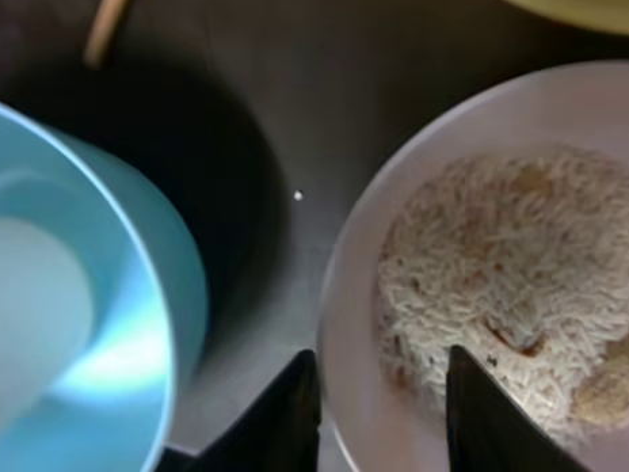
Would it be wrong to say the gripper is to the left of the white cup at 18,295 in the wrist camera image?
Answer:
yes
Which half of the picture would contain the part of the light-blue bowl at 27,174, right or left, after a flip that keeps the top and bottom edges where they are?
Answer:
right
